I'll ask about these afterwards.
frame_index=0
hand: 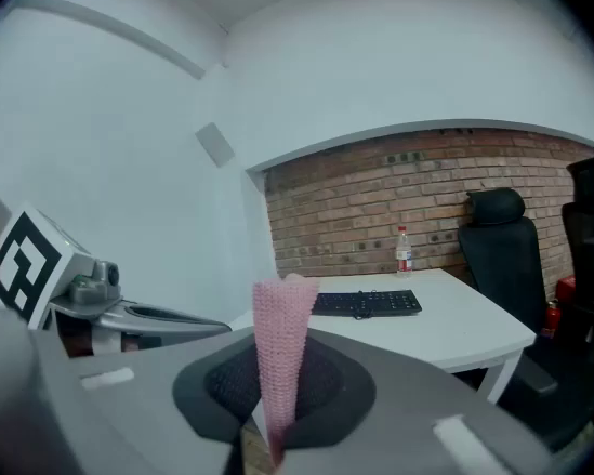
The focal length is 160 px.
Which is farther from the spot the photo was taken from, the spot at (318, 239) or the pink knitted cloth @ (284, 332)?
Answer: spot at (318, 239)
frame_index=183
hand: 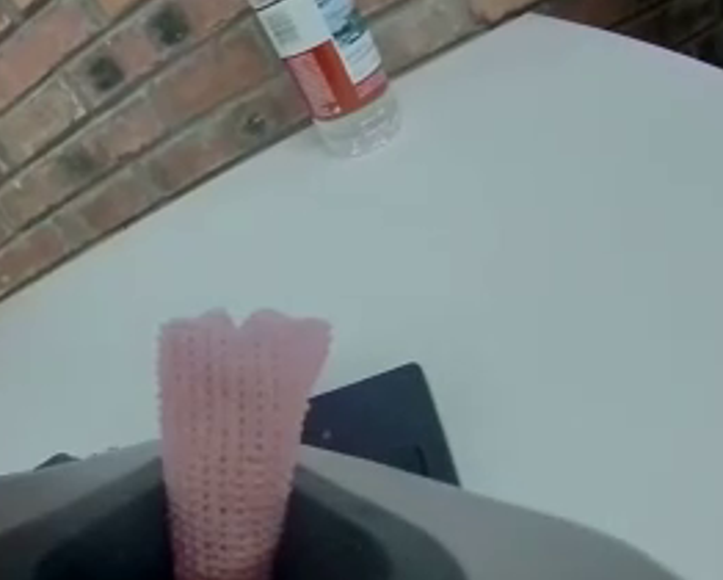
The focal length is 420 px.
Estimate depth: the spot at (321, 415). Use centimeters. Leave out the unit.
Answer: 13.7
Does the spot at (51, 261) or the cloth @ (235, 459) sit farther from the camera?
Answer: spot at (51, 261)
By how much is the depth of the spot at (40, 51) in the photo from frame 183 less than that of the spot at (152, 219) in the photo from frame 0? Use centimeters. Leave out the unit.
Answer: 22.6
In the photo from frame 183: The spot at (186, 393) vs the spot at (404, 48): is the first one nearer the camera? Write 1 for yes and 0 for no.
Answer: 1
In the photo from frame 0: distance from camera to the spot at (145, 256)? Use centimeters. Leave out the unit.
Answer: 44.9
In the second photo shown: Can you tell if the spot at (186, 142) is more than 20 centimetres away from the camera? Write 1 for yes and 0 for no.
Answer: 1
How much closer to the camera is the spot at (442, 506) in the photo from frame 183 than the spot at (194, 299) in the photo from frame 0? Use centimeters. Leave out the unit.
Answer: 50.6
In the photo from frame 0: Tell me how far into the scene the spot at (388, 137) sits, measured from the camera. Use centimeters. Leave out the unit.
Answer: 73.3
